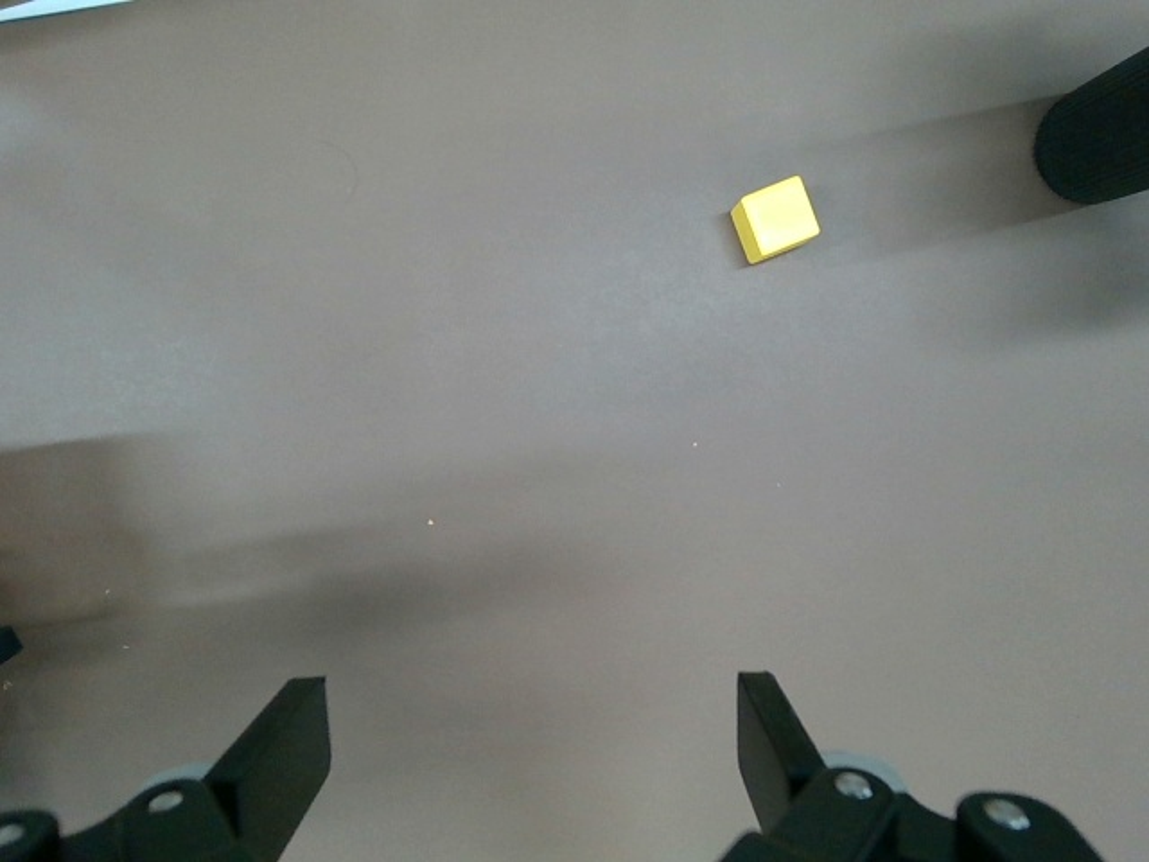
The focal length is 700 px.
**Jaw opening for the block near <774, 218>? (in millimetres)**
Approximately 64 mm.

